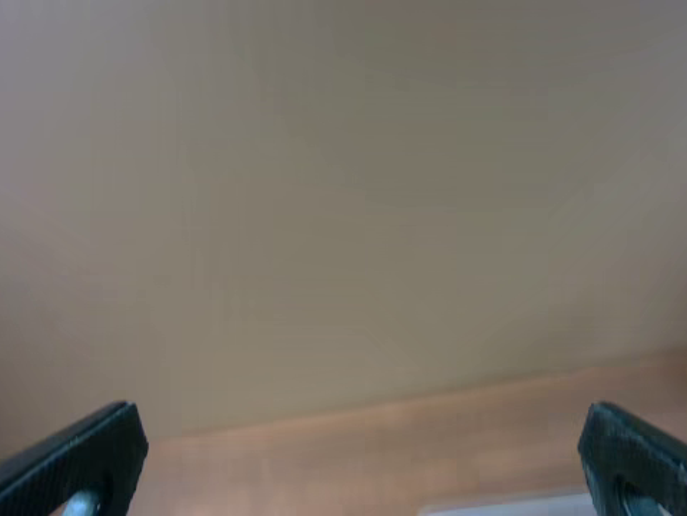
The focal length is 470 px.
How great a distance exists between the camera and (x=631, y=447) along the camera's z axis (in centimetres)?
7.6

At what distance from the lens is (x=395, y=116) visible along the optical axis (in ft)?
1.863

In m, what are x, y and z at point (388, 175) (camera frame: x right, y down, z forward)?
(0.059, -0.106, 0.600)

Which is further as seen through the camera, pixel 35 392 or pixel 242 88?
pixel 35 392

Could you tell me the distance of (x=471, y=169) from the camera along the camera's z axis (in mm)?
611

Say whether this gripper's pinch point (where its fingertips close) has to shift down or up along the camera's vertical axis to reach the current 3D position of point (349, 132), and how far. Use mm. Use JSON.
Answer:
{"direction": "up", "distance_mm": 187}

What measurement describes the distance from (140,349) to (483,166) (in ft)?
1.766

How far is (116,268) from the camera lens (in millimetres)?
612

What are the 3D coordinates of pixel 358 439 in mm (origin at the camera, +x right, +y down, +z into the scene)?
(25, 297, 759)

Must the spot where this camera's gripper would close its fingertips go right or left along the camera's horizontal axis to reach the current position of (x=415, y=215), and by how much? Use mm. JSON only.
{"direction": "right", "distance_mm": 95}

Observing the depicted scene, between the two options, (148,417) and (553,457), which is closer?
(553,457)

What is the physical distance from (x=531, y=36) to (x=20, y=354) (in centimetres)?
78.2

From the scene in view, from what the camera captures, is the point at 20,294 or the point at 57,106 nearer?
the point at 57,106

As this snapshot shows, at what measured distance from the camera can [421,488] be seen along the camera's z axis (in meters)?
0.663

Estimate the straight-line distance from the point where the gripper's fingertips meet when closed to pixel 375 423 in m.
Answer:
0.734

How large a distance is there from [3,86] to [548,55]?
24.34 inches

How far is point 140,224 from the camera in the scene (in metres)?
0.591

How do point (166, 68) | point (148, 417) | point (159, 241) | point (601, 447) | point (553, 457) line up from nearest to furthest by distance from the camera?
point (601, 447) → point (166, 68) → point (159, 241) → point (553, 457) → point (148, 417)

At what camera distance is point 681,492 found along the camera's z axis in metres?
0.064

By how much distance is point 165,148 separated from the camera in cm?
55.5

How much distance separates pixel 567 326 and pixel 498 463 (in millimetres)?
252

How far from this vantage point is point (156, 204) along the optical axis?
1.910 feet

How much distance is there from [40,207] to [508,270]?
0.628m

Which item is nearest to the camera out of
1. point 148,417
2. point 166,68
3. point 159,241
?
point 166,68

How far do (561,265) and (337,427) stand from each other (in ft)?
1.478

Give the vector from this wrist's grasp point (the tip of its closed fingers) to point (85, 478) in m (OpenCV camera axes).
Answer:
(-0.047, 0.003, -0.015)

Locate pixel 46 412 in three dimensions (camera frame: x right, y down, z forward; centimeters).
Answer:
(-43.6, 22.6, 69.8)
